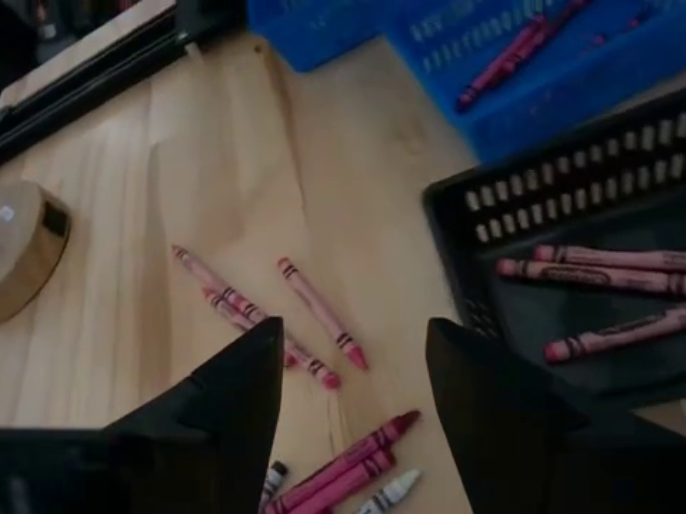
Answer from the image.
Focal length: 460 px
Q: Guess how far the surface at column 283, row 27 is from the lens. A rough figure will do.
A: 34 centimetres
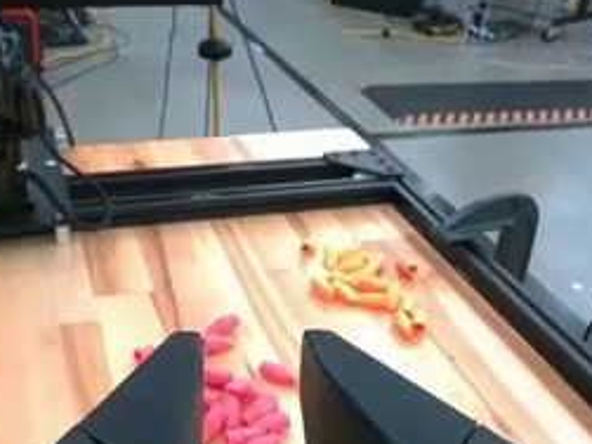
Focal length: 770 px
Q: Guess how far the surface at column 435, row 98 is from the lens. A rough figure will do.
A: 356 centimetres
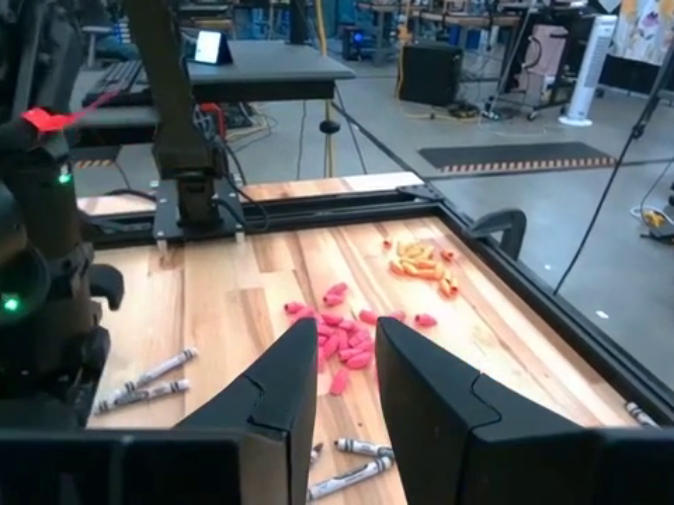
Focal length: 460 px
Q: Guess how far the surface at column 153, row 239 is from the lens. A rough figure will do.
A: 61 centimetres
